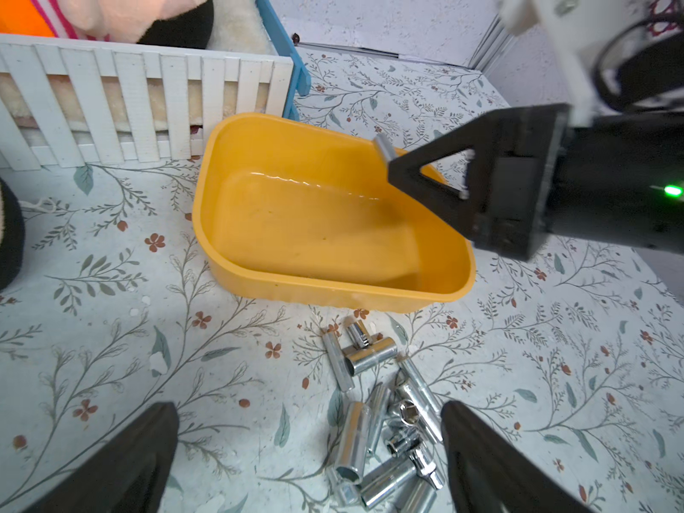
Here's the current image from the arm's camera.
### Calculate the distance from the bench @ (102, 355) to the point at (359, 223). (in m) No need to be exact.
about 0.25 m

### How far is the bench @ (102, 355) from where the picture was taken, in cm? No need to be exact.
about 19 cm

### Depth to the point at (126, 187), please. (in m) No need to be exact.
about 0.25 m

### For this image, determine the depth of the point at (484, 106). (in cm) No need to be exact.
about 59 cm

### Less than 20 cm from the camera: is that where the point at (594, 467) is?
no

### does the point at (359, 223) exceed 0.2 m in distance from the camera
yes

